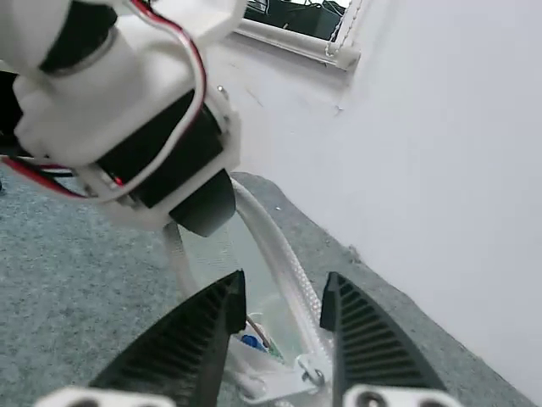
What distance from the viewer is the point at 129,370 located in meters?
0.08

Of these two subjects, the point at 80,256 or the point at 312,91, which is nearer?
the point at 80,256

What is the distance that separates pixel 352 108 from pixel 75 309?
467 millimetres

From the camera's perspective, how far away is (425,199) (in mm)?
497

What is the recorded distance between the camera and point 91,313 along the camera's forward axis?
0.29 metres

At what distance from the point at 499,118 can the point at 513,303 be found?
20.6 centimetres

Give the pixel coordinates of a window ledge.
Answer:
(296, 37)

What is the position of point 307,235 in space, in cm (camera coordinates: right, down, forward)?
(4.3, 4.6, 55.8)

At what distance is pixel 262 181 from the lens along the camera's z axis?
700 mm

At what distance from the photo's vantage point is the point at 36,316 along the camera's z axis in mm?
272

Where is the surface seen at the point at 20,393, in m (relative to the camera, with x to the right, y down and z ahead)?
(-0.153, 0.112, 0.224)

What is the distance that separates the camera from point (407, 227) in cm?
51.2

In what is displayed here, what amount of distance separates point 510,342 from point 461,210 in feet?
0.50

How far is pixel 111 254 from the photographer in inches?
13.77

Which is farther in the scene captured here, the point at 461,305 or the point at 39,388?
the point at 461,305

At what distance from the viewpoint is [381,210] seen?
545mm

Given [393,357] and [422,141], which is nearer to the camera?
[393,357]

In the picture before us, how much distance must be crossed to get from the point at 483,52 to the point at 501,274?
0.26 meters

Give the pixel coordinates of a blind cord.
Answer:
[351,26]
